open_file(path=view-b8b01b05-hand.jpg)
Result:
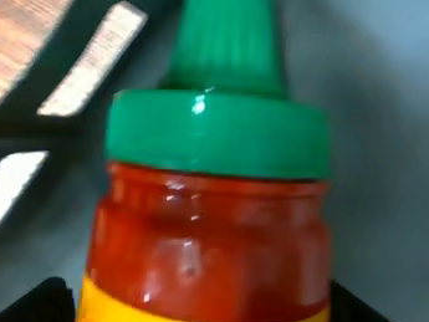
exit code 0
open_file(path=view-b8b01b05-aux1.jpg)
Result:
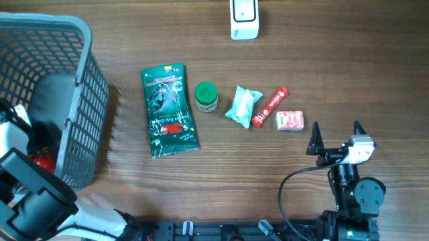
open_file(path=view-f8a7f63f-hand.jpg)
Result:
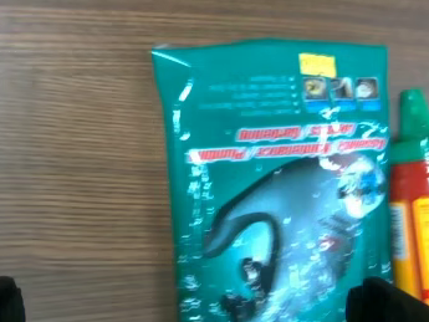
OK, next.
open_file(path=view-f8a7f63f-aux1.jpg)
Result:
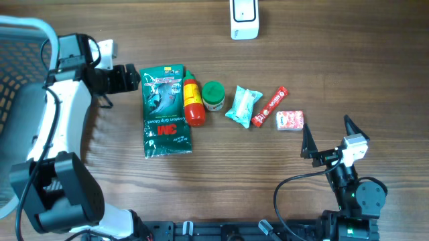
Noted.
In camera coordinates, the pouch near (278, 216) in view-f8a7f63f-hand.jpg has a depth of 21.9cm.
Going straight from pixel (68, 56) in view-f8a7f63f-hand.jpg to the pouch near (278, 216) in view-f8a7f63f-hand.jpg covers 13.8cm.
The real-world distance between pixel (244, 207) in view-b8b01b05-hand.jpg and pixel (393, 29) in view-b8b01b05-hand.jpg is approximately 6.1cm.
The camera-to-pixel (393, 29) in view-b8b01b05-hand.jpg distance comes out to 9.6cm.
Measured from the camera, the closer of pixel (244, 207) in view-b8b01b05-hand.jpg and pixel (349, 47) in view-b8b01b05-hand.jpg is pixel (244, 207) in view-b8b01b05-hand.jpg.
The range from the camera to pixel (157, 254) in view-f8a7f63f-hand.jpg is 21.8cm.
